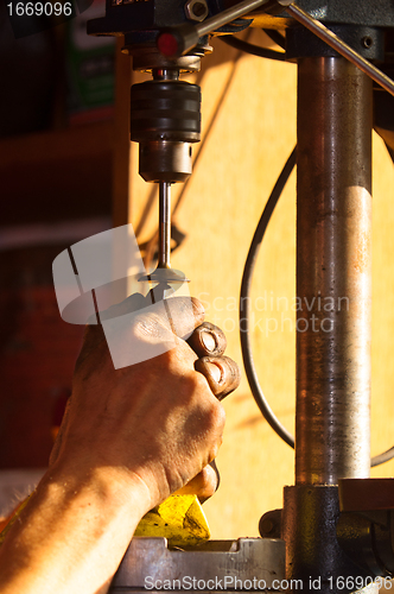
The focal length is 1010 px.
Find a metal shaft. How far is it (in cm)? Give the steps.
Location: (335, 271)
Edges: (331, 481), (338, 57)
Span in the image = √((338 − 331)² + (481 − 57)²) = 424 px
Physical span ≈ 38.0 cm
Depth = focal length × physical span / span in the image = 1010 × 38.0 / 424 = 90.5 cm
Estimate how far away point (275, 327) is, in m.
1.293
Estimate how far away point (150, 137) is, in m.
0.860
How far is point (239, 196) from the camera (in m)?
1.243
